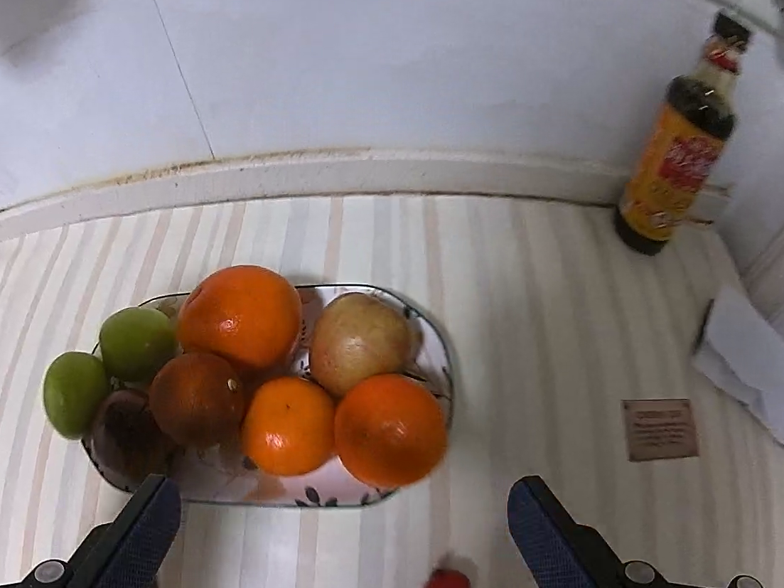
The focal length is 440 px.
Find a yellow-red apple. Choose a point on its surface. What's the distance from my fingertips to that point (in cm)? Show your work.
Where the fingertips would meet: pixel (347, 480), depth ~ 12.9 cm
Yellow-red apple: pixel (360, 349), depth ~ 25.6 cm
Ahead = object depth - fingertip depth = 25.6 - 12.9 = 12.7 cm
Right of the fingertips ~ 0.9 cm
Down from the fingertips ~ -4.2 cm
Distance = sqrt(ahead**2 + right**2 + down**2) = sqrt(12.7**2 + 0.9**2 + (-4.2)**2) = 13.4 cm
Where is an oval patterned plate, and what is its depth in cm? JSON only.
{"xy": [275, 491], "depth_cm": 26.9}
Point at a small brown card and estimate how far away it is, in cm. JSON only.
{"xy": [659, 429], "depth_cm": 27.7}
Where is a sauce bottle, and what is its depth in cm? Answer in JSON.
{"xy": [677, 153], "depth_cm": 24.2}
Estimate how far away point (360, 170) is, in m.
0.372
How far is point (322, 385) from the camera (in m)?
0.275
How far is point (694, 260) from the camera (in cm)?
33.8
